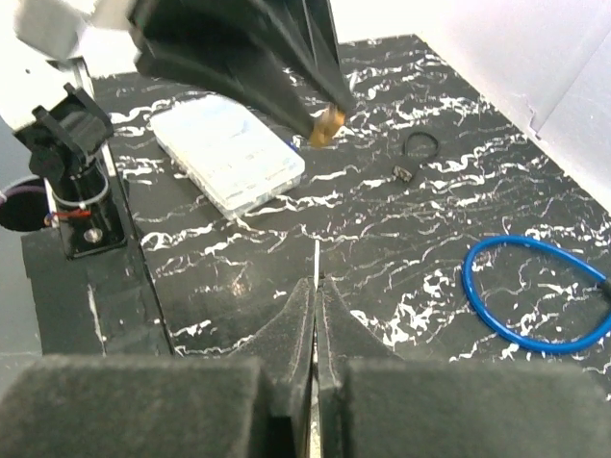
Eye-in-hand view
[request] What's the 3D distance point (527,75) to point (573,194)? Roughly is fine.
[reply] About 25 cm, straight-line.
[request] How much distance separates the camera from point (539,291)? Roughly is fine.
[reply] Somewhere near 56 cm.
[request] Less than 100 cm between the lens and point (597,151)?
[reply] yes
